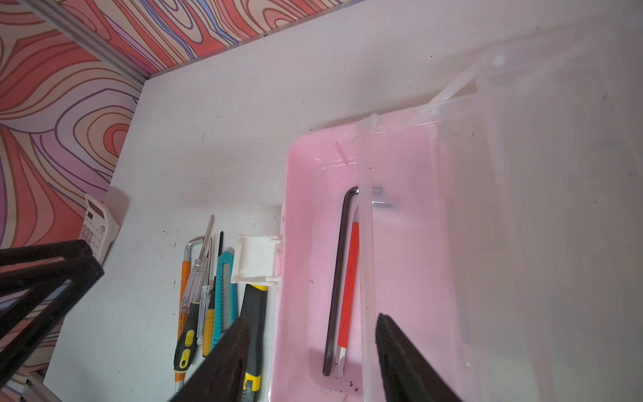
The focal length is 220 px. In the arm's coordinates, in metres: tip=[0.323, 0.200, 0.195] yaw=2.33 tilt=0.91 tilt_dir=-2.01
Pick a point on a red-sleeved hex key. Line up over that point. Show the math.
Red-sleeved hex key: at (349, 285)
Spot straight below the gripper: (375, 303)
Gap right in the picture: about -0.027 m
Gap up in the picture: about 0.018 m
Picture right, in the arm's axes = (cos(yaw), sin(yaw)) = (cos(2.33), sin(2.33)) = (-0.688, 0.725)
Picture up, in the arm's axes = (-sin(yaw), cos(yaw)) = (-0.725, -0.688)
Move = gap right * picture right + gap up * picture up = -0.027 * (-0.688, 0.725) + 0.018 * (-0.725, -0.688) = (0.006, -0.032) m
Goal = tip + move = (0.323, 0.200) + (0.006, -0.032) = (0.329, 0.168) m
Length of the move = sqrt(0.006^2 + (-0.032)^2) = 0.033 m
Lined up already (within 0.02 m)? 0.033 >= 0.02, so no
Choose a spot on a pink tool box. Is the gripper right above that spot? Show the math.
Pink tool box: at (289, 181)
Spot straight below the gripper: (375, 303)
Gap right in the picture: about -0.073 m
Gap up in the picture: about 0.124 m
Picture right, in the arm's axes = (cos(yaw), sin(yaw)) = (cos(2.33), sin(2.33)) = (-0.688, 0.725)
Picture up, in the arm's axes = (-sin(yaw), cos(yaw)) = (-0.725, -0.688)
Move = gap right * picture right + gap up * picture up = -0.073 * (-0.688, 0.725) + 0.124 * (-0.725, -0.688) = (-0.040, -0.138) m
Goal = tip + move = (0.323, 0.200) + (-0.040, -0.138) = (0.283, 0.062) m
Length of the move = sqrt((-0.040)^2 + (-0.138)^2) = 0.144 m
Lined up (within 0.02 m)? 0.144 >= 0.02, so no
